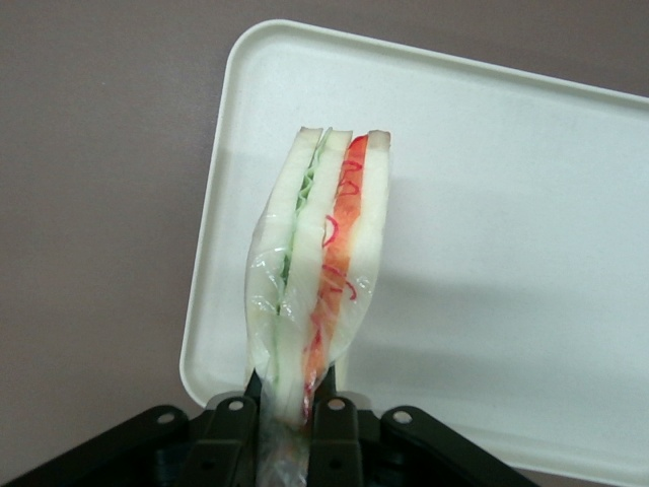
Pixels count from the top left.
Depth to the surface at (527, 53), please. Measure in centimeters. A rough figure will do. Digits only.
26
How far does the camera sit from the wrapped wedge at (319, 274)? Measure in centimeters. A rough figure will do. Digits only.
16
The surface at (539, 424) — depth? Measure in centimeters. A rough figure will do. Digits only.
29
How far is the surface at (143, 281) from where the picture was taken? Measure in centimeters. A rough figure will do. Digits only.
28
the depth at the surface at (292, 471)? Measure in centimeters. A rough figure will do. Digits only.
13
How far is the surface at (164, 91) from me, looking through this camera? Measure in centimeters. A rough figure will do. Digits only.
26
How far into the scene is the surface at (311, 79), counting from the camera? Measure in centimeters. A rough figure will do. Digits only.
26
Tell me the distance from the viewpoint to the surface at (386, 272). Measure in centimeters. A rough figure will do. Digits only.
27
